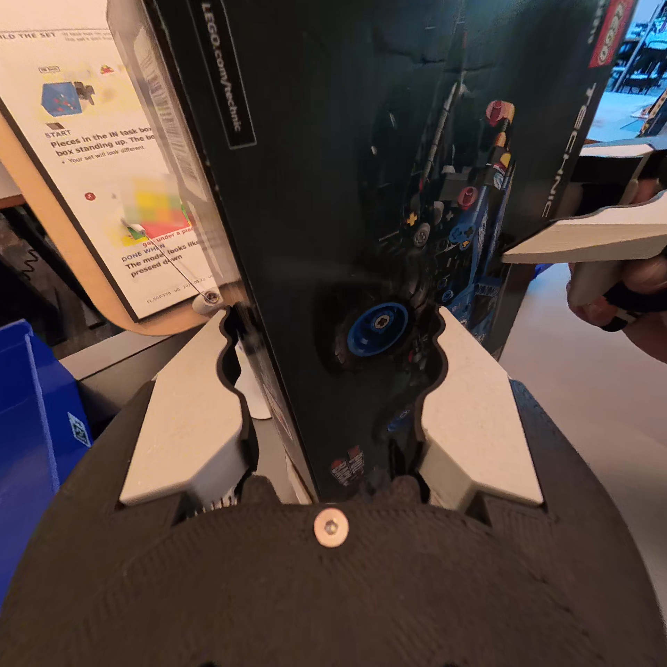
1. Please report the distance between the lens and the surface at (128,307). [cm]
Around 22.5 centimetres.
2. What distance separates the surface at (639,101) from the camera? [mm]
Around 2508 millimetres.
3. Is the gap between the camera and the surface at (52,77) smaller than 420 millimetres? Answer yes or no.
yes
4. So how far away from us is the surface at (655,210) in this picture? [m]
Close to 0.129 metres.
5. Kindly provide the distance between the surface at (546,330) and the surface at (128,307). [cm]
Looks like 53.6 centimetres.
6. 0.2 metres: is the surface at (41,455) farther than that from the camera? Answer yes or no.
yes
